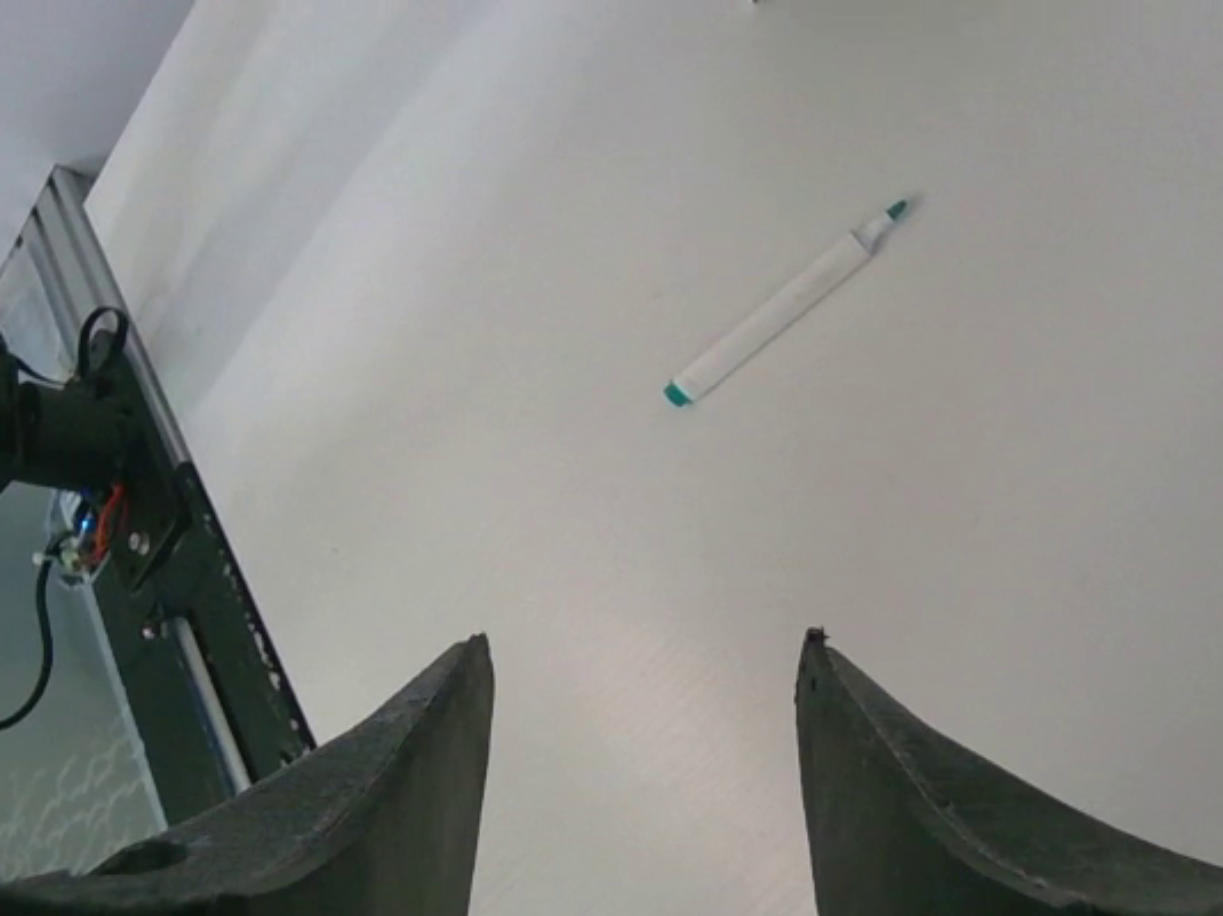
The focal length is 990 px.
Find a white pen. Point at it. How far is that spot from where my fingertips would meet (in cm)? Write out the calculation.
Where the fingertips would meet: pixel (644, 663), depth ≈ 14.9 cm
White pen: pixel (852, 251), depth ≈ 35.7 cm
Ahead = object depth − fingertip depth = 35.7 − 14.9 = 20.8 cm
Right of the fingertips ≈ 7.3 cm
Down from the fingertips ≈ -12.5 cm
Distance = √(ahead² + right² + down²) = √(20.8² + 7.3² + (-12.5)²) = 25.3 cm
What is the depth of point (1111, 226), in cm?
30.8
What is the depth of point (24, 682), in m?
0.681
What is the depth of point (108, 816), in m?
0.588
